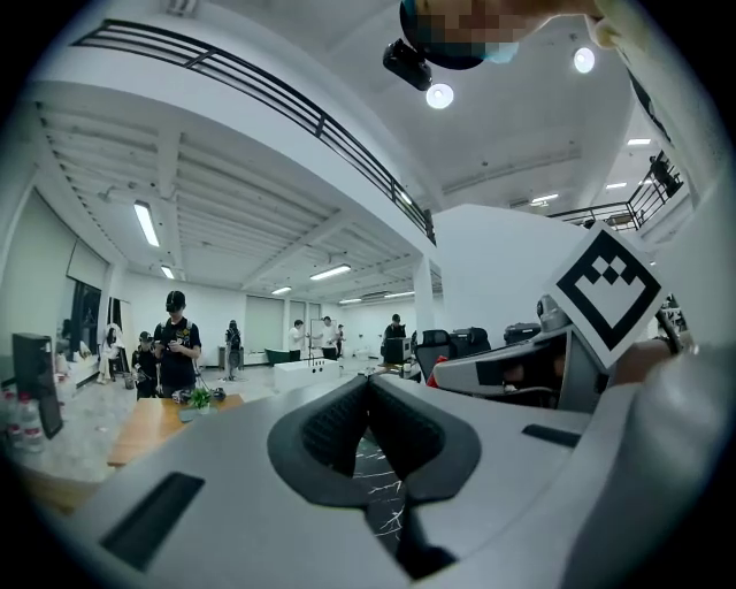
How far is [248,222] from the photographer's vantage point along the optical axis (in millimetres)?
1939

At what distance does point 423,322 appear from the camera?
9.158ft

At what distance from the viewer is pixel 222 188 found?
132.4cm

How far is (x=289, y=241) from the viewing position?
245.9 centimetres

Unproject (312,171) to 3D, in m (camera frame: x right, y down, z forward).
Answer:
(-0.463, -1.010, 1.202)

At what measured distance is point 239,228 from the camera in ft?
6.663

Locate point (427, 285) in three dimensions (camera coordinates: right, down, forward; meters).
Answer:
(0.996, -0.170, 2.892)

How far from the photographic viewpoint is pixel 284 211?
1.819m

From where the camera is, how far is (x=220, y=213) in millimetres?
1679

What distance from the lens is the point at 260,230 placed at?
2.143 m

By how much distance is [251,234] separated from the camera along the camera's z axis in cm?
219.8
